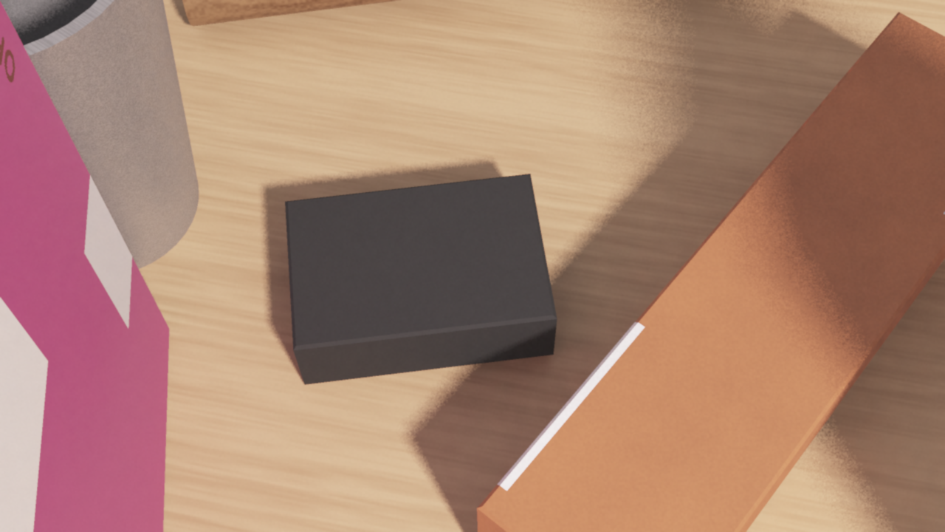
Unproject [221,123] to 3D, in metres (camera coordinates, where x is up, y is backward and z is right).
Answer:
(0.041, -0.343, -0.073)

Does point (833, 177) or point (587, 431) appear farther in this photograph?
point (833, 177)

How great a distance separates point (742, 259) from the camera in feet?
0.900

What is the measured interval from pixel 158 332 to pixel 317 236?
4.6 centimetres

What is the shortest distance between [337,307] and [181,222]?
5.9 centimetres

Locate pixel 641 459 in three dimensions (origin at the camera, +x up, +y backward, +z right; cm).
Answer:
(-4.1, -25.0, 3.6)

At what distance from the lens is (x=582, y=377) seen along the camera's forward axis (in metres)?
0.301

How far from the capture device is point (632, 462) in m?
0.250

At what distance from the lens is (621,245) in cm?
32.1

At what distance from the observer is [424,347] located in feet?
0.954

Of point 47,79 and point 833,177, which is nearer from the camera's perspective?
point 47,79

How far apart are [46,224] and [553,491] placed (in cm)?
11.3

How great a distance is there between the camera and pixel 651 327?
0.872 ft

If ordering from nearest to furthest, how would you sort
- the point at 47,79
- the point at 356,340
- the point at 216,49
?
1. the point at 47,79
2. the point at 356,340
3. the point at 216,49

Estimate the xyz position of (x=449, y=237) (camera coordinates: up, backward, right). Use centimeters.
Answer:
(0.7, -29.8, -0.6)

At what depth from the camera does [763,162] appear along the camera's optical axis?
334mm

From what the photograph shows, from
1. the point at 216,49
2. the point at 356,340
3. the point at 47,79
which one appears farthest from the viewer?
the point at 216,49

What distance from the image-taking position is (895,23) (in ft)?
1.015

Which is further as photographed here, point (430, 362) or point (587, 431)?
point (430, 362)

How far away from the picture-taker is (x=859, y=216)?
11.01 inches

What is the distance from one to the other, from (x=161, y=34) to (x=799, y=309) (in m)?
0.156

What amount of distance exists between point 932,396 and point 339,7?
201 millimetres

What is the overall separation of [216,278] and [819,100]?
0.178m
